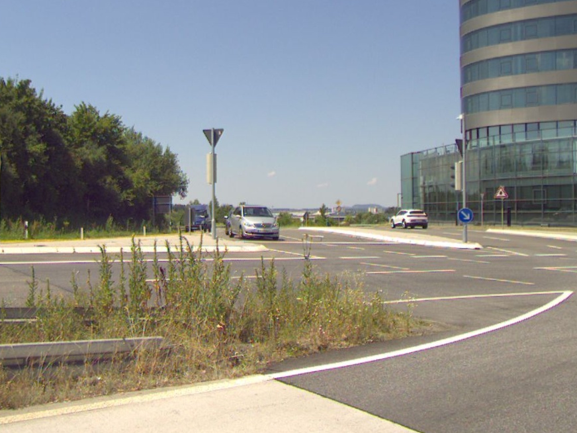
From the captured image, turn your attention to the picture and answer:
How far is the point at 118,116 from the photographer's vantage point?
5653 cm

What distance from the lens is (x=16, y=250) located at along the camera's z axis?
15979 mm

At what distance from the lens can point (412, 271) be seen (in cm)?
1525

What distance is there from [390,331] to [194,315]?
257 centimetres

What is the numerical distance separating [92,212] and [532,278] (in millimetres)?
43734

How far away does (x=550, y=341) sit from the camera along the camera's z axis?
8.10m

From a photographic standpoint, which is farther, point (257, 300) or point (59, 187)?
point (59, 187)

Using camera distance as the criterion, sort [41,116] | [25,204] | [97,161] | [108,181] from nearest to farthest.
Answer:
[25,204] → [41,116] → [97,161] → [108,181]

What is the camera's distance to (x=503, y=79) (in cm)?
7744

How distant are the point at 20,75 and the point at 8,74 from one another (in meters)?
1.03

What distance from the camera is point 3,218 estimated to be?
121 ft

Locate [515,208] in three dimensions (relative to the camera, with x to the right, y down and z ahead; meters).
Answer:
(22.09, -0.86, 70.87)

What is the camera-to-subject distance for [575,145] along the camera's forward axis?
218ft

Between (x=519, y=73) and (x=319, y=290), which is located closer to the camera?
(x=319, y=290)

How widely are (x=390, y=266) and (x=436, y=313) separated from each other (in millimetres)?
6336

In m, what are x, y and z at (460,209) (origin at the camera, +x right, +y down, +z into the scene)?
(6.89, -0.30, 28.74)

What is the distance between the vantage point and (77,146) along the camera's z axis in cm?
5209

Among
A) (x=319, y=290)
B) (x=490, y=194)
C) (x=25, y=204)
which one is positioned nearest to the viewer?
(x=319, y=290)

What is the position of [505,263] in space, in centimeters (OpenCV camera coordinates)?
(549, 118, 1841)

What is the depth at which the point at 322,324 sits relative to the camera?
7.75 m

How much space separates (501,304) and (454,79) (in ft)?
242

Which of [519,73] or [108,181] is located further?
[519,73]

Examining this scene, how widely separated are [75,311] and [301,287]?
2.93 m
